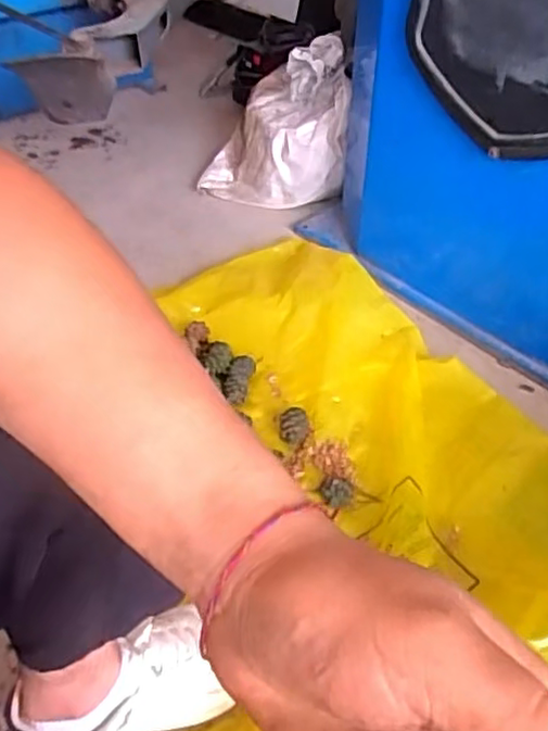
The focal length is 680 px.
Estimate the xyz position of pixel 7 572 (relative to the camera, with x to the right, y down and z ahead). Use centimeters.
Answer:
(-14.4, 11.0, 38.6)

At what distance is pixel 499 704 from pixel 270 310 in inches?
37.78

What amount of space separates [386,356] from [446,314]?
6.45 inches

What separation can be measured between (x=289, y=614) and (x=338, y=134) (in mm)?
1208

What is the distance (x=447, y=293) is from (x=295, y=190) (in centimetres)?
39.0

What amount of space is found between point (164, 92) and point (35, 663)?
4.953ft

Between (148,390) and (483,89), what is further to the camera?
(483,89)

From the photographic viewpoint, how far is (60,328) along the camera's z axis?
0.855 feet

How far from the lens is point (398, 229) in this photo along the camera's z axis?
1.233 metres

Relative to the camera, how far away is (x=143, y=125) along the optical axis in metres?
1.666

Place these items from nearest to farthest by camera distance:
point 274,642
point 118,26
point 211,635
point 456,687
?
point 456,687
point 274,642
point 211,635
point 118,26

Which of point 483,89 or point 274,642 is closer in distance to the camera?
point 274,642

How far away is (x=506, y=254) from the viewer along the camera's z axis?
41.24 inches

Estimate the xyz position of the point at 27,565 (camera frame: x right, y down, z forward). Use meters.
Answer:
(-0.133, 0.106, 0.384)

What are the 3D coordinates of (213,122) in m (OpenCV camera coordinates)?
(-0.152, -0.611, 1.660)

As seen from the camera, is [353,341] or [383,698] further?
[353,341]

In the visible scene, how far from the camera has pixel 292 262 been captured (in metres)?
1.208

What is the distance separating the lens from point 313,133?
1.292 meters

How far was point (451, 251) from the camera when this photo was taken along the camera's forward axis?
1134 millimetres

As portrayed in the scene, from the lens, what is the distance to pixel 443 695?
0.177 metres

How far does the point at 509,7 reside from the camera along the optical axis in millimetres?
791

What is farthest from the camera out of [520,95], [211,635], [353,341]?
[353,341]

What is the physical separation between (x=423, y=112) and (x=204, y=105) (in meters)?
0.850
